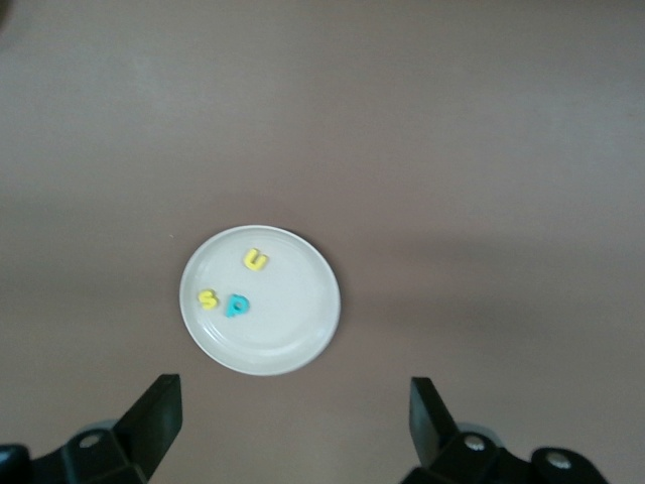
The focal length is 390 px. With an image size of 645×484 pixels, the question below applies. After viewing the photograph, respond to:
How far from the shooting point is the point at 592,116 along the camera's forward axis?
45.5 cm

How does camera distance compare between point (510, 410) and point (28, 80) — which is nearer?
point (28, 80)

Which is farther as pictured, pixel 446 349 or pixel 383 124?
pixel 446 349

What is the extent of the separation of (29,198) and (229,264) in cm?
26.2

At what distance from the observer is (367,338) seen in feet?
1.711

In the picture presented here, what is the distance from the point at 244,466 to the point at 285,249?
33.8 centimetres

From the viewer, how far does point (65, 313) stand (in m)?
0.517

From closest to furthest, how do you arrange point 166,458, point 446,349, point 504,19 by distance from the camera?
1. point 504,19
2. point 446,349
3. point 166,458

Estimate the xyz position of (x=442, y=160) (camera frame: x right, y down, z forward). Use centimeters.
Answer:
(14.2, -10.0, 46.9)

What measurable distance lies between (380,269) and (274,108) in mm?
236

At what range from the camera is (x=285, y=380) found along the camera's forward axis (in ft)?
1.764

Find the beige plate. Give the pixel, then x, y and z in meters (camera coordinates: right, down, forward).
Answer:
(292,329), at (-0.043, 0.113, 0.514)

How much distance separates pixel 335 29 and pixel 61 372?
0.574 meters

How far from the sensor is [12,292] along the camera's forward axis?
0.511m

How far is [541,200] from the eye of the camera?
0.478 m

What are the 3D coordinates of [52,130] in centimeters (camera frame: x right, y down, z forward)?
(-32.7, -13.6, 46.4)

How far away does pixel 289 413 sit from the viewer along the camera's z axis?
549 millimetres

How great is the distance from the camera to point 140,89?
0.453 m
